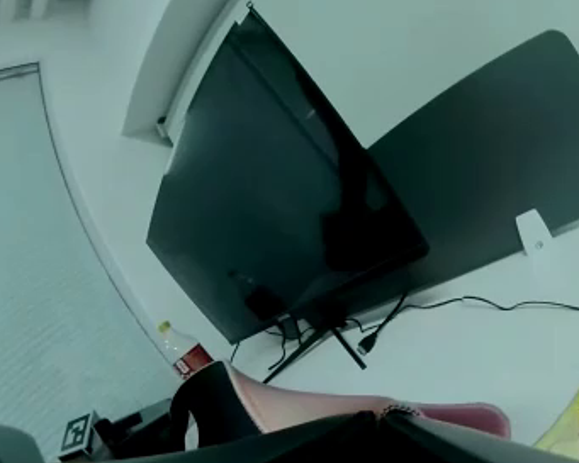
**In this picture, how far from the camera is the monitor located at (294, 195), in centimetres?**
34.4 centimetres

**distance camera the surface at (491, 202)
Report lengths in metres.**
0.286 metres

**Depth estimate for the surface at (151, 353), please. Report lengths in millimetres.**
737 millimetres

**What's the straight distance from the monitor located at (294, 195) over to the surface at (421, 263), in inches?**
9.3 inches

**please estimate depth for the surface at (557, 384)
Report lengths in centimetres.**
8.8 centimetres

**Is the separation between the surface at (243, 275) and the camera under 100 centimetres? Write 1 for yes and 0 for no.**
1

